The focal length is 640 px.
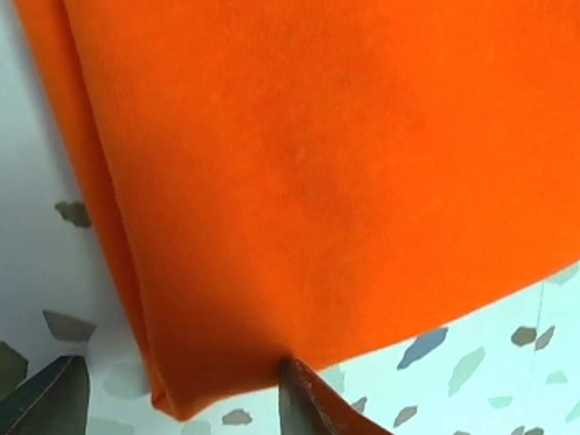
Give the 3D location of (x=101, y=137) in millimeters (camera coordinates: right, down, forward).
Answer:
(-35, -15, 117)

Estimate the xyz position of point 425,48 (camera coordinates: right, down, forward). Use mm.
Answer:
(28, -35, 139)

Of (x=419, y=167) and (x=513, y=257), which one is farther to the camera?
(x=513, y=257)

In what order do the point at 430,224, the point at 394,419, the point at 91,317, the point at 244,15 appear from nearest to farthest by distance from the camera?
the point at 244,15 < the point at 91,317 < the point at 430,224 < the point at 394,419

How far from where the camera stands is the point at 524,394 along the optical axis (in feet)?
0.832

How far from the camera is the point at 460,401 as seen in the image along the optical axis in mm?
233

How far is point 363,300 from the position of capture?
161 millimetres

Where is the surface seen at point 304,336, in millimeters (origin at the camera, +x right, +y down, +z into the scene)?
(3, 29, 158)

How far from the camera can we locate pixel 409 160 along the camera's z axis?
0.150m

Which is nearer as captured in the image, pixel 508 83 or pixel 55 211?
pixel 55 211

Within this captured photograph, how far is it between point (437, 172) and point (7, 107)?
0.095 metres

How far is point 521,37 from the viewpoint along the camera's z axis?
0.148 meters

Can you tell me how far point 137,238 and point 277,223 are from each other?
31mm

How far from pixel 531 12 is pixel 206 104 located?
75mm

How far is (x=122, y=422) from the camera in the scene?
0.159m

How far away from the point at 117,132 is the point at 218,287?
0.138 feet

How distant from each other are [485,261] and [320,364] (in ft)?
0.169

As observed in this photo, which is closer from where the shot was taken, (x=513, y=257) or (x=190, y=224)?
(x=190, y=224)

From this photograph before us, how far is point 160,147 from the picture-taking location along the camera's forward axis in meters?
0.122

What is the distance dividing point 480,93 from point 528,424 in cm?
17.0

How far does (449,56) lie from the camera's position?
14.3 centimetres

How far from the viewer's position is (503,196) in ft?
0.550

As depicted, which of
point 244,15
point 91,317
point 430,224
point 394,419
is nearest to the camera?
point 244,15
